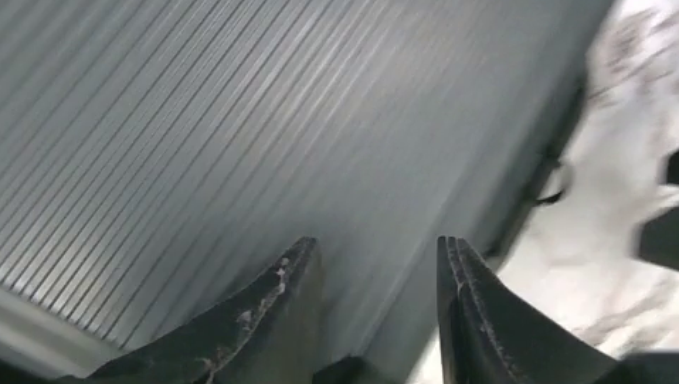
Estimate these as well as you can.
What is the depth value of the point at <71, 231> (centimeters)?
17

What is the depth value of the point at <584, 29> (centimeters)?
21

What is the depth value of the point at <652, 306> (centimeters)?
34

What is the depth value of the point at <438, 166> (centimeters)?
19

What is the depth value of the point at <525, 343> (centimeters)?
8

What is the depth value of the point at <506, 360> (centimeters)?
7

